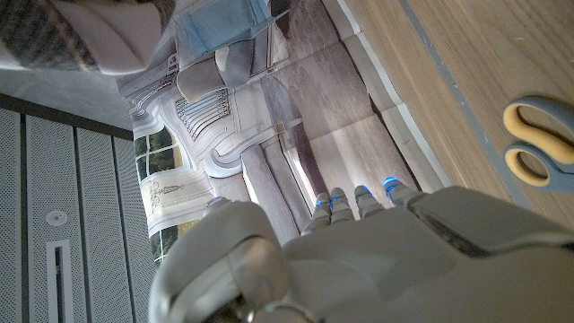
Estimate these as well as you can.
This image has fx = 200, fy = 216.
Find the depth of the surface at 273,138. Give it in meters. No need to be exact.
0.50 m
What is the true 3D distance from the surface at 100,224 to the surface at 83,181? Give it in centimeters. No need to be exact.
25 cm
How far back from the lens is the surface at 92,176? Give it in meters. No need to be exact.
1.17 m
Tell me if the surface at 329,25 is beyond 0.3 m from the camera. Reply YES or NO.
YES
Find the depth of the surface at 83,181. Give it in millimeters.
1127 mm
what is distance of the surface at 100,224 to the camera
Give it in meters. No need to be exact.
1.12 m
